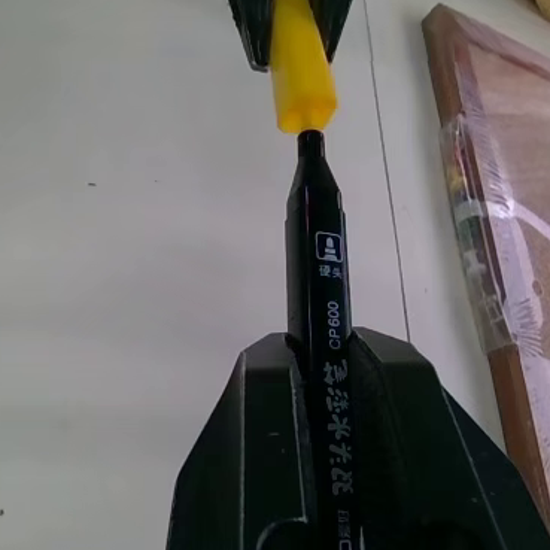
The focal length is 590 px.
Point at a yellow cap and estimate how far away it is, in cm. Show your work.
Pixel: (304, 91)
Endpoints: (270, 63), (323, 55)
Apparent size = √((323 - 270)² + (63 - 55)²) = 54 px
Real size ≈ 1.1 cm
Depth = focal length · real size / apparent size = 590 · 1.1 / 54 = 12.0 cm
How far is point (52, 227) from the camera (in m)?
0.195
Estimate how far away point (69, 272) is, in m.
0.193
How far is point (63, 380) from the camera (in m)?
0.180
